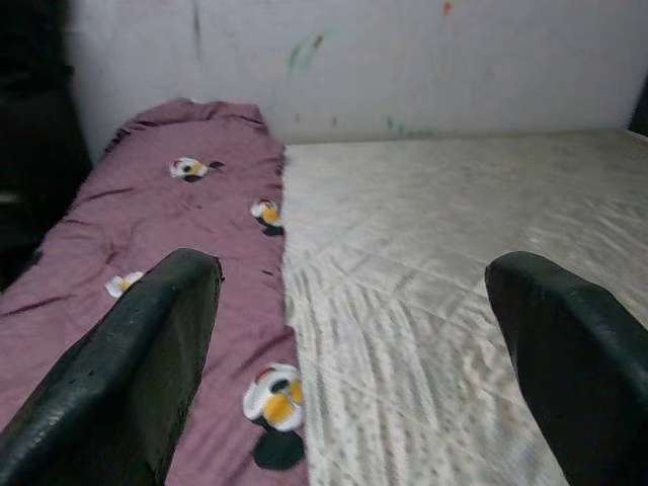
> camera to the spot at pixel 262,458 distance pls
Estimated at 0.44 metres.
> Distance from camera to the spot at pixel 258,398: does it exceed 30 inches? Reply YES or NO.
NO
